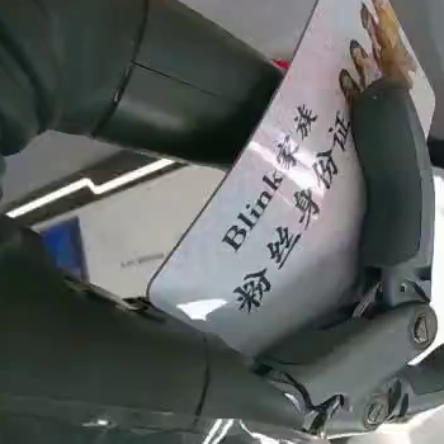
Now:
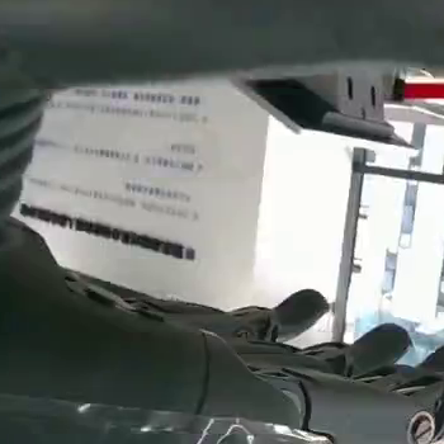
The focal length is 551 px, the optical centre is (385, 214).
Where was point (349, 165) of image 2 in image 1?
out of view
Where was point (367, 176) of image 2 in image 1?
out of view
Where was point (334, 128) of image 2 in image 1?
out of view
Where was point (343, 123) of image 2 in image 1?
out of view
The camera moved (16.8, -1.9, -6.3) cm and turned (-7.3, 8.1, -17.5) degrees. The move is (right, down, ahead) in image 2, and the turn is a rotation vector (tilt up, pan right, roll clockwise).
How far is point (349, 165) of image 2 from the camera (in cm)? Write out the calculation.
Same point in image 1: out of view, so can't triangulate
Estimated depth ≈ 343.7 cm
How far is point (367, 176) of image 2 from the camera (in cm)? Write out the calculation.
Same point in image 1: out of view, so can't triangulate
Estimated depth ≈ 361.7 cm
